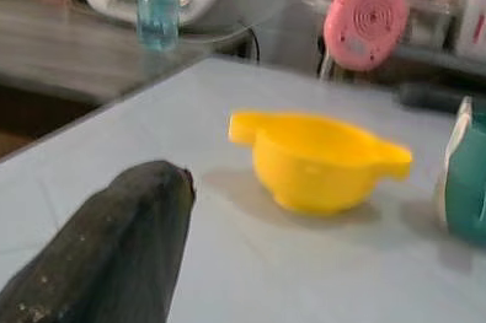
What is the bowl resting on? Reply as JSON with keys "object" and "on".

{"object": "bowl", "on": "white tabletop"}

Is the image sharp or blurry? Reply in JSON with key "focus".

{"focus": "blurry"}

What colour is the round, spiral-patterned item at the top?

The round item with the spiral pattern is pink.

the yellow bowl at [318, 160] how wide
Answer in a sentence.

The real width of the yellow bowl at [318, 160] is roughly 11.6 cm.

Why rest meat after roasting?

Resting lets the juices settle back through the meat, so it stays moist when sliced.

